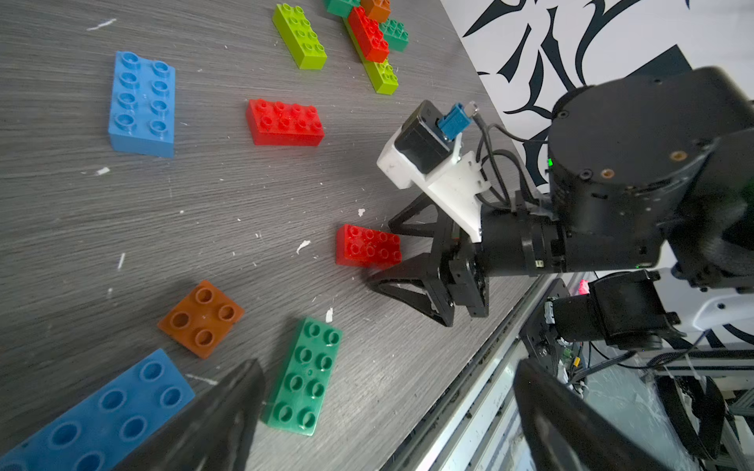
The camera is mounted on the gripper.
If we want the green brick near (294,403) and the blue brick near (142,103) less likely to touch, which way should the green brick near (294,403) be nudged sideways in the picture, right or left? right
Reading the camera's view from left to right, is the gripper reached after the green brick near (294,403)? yes
If this photo were flipped left to right, which half would the orange square brick near (200,321) appear in, right or left? right
